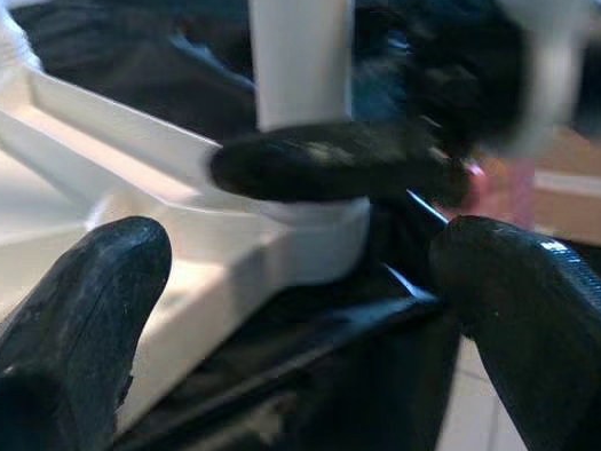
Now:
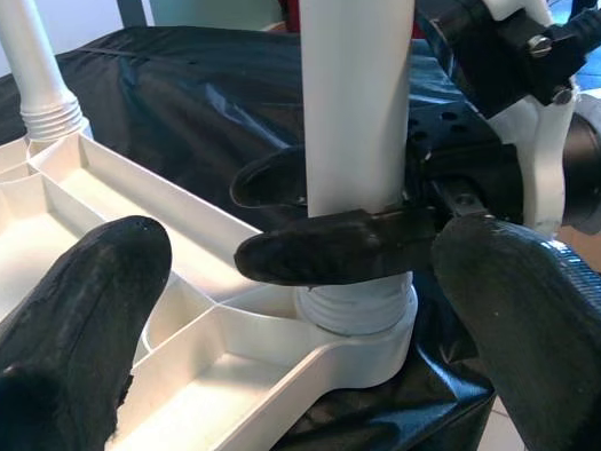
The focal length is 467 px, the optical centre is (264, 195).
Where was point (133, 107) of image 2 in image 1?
[95, 48]
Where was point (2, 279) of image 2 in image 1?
out of view
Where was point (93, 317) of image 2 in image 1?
on the gripper
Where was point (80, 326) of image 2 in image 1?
on the gripper
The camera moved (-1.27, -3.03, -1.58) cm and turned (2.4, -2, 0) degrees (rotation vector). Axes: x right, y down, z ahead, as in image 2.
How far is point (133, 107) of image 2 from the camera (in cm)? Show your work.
Same point in image 1: (95, 48)
Lens distortion: small
With the camera's turn undone = (95, 48) rotated by (-2.4, 2, 0) degrees = (115, 71)
Parallax in y = 71 − 107 = -36 px
Pixels from centre = 71 − 195 = -124 px
Depth = (focal length × move down − pixels from centre × move ahead) ÷ parallax = (467 × (-3.03) − (-124) × (-1.58)) ÷ (-36) = (-1415.01 − 195.92) ÷ (-36) = -1610.93 ÷ (-36) = 44.7 cm
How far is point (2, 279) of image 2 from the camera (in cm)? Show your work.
Same point in image 1: out of view, so can't triangulate
Depth ≈ 24.3 cm
